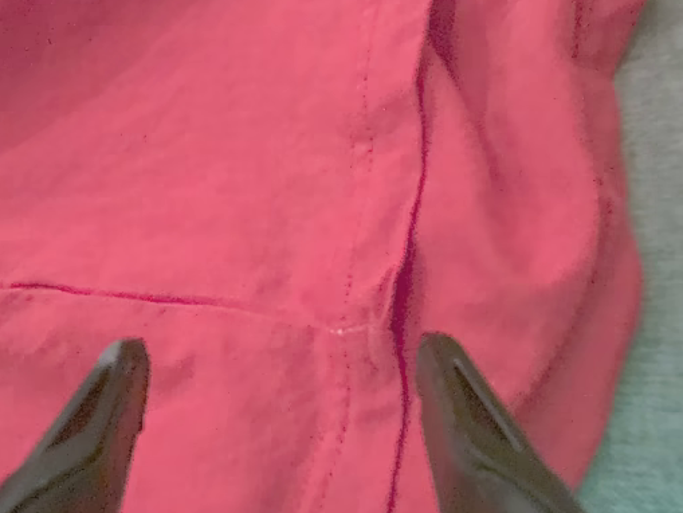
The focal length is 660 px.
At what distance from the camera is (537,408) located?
0.116 m

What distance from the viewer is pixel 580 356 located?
119 millimetres

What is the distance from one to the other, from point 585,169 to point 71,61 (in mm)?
143

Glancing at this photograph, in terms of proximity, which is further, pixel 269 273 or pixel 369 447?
pixel 269 273

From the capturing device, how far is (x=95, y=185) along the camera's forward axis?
181 millimetres

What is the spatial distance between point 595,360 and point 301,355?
55 millimetres

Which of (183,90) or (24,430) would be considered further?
(183,90)

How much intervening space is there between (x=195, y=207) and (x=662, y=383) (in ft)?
0.362

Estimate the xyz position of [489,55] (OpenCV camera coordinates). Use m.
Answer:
(0.033, -0.044, 0.156)

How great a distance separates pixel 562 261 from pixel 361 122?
2.35 inches

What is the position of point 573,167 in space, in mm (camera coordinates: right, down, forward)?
(43, -16, 130)

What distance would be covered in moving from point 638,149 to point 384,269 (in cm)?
5.8

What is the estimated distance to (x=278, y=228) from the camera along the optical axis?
15.6cm

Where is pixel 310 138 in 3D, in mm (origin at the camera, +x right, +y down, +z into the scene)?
(-8, -28, 164)

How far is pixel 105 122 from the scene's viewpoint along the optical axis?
0.618 ft

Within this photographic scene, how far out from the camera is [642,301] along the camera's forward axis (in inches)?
4.94

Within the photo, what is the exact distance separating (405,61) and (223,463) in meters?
0.097

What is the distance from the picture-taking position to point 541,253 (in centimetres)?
12.3

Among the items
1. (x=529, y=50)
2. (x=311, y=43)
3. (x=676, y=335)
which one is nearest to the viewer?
(x=676, y=335)

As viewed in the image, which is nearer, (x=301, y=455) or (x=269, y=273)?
(x=301, y=455)

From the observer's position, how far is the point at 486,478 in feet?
0.260

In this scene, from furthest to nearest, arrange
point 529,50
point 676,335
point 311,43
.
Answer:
point 311,43 → point 529,50 → point 676,335

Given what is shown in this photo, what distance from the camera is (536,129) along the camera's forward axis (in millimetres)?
139
